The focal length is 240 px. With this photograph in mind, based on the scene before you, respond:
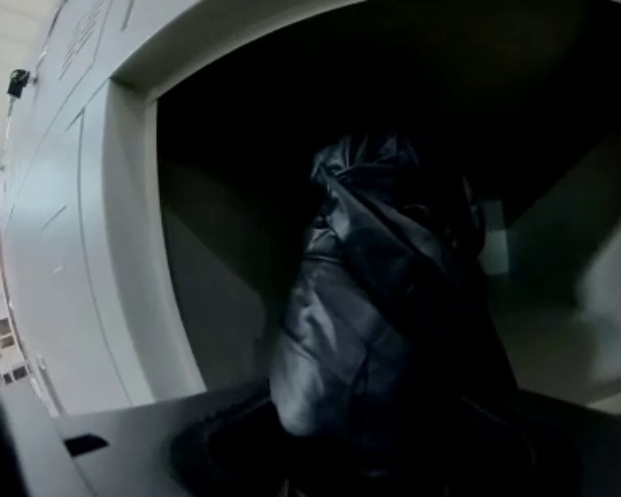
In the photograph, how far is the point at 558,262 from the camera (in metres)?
0.195

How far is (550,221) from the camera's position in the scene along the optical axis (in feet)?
0.678

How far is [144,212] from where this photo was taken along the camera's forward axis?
0.111m

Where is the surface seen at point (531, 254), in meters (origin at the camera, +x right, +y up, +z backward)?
(0.325, -0.007, -0.268)

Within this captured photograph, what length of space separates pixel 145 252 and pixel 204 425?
3.07 inches

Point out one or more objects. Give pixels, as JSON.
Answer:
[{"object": "black folded umbrella", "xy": [383, 307]}]

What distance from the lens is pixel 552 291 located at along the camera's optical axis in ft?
0.695

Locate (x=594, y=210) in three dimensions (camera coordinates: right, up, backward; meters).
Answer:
(0.247, 0.037, -0.124)

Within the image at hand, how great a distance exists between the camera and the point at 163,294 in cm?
11.4

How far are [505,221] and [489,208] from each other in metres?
0.040

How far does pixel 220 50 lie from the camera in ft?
0.307

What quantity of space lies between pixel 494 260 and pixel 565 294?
0.660 feet

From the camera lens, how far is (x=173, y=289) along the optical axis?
0.116 meters

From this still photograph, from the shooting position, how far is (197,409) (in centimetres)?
8.1
